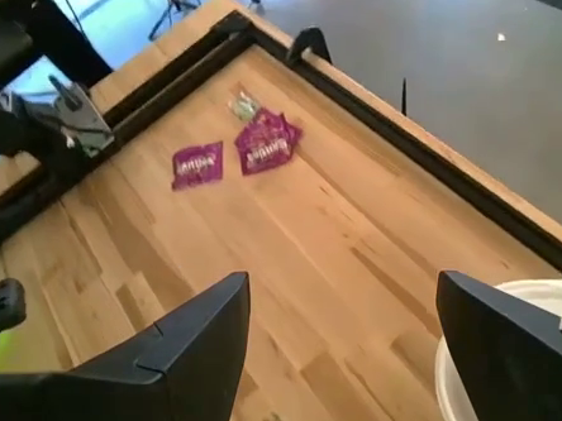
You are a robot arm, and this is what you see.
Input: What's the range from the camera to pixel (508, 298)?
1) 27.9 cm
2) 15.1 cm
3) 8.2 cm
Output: 3
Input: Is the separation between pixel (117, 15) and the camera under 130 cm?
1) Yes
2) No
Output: 2
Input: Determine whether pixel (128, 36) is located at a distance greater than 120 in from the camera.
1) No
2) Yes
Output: 1
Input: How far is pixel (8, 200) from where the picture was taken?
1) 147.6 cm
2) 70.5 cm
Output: 2
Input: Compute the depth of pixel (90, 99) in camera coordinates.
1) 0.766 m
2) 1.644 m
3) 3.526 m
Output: 1
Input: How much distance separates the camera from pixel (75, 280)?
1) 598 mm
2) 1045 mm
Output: 1
